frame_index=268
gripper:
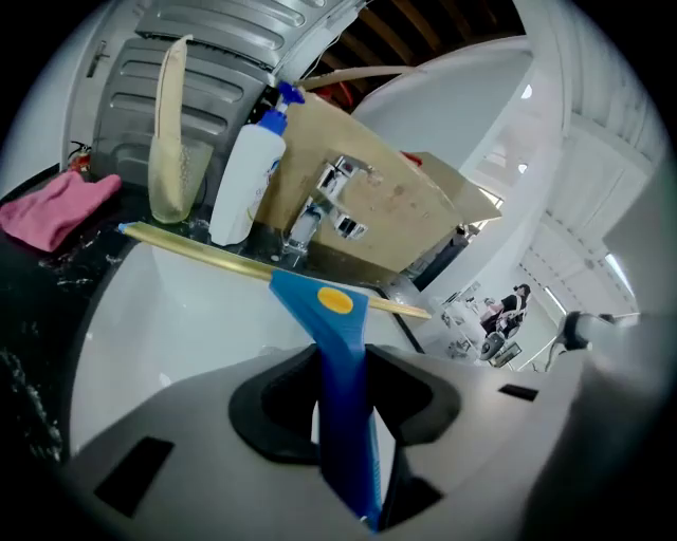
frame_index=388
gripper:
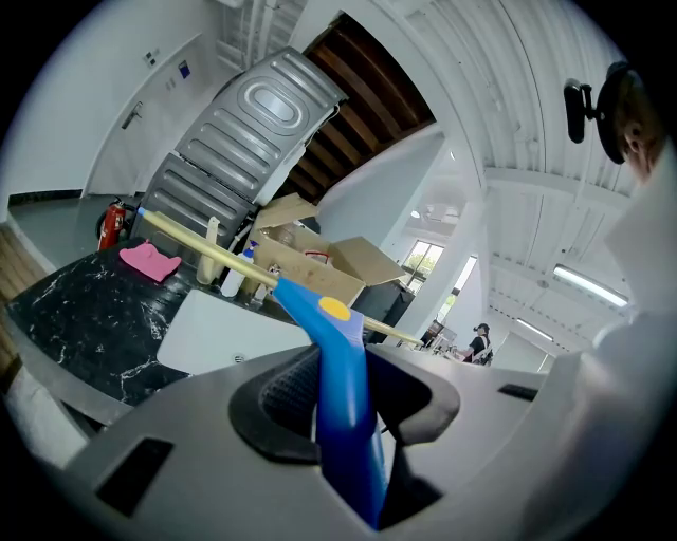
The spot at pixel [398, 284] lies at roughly 145.8 centimetres from the camera.
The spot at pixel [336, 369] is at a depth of 9.4 centimetres.
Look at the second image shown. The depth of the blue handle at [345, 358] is 9.6 centimetres.
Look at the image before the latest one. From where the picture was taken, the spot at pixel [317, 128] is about 19.4 centimetres away.
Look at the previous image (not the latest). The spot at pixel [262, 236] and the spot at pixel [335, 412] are 25.7 centimetres apart.
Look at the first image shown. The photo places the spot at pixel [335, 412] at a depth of 8.0 centimetres.
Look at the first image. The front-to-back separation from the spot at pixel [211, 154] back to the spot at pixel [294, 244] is 12.9 centimetres.
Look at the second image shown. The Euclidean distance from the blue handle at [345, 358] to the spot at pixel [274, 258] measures 54.6 centimetres.
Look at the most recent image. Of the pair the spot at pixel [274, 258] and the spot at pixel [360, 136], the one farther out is the spot at pixel [360, 136].
